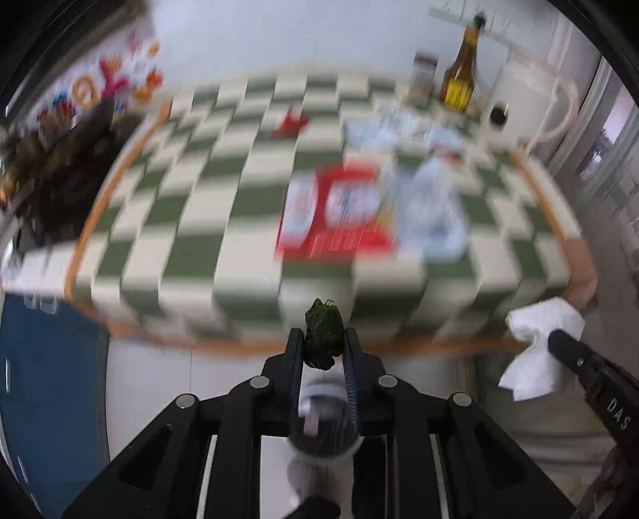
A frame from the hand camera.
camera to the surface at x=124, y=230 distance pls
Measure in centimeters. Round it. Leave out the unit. 28
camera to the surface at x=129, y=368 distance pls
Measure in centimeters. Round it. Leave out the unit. 88
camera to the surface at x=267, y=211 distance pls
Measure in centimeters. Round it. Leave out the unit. 29
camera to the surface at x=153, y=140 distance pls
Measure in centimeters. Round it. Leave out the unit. 40
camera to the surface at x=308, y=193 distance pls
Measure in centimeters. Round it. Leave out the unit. 30
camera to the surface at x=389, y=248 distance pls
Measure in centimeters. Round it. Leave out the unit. 26
